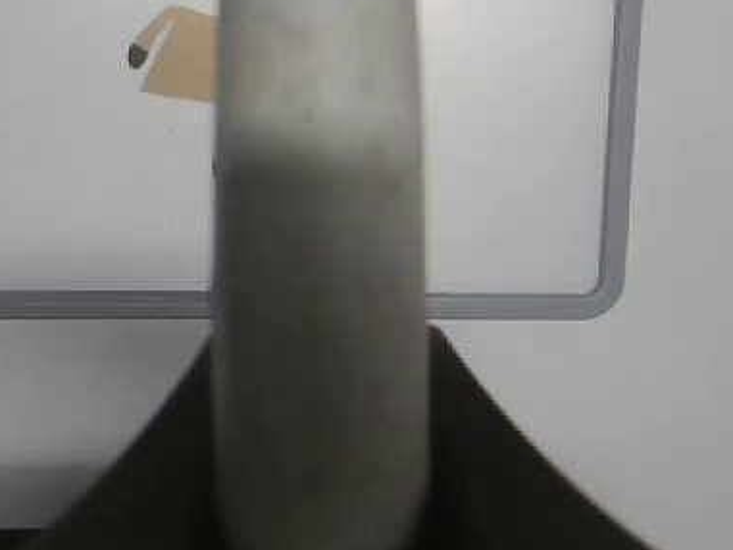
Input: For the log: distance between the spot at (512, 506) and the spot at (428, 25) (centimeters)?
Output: 19.9 cm
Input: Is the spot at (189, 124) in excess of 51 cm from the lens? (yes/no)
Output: no
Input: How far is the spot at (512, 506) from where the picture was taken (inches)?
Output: 3.2 in
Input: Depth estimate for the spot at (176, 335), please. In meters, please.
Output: 0.274 m
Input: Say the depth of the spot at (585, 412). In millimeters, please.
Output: 289 mm
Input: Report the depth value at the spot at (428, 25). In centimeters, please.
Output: 25.9 cm
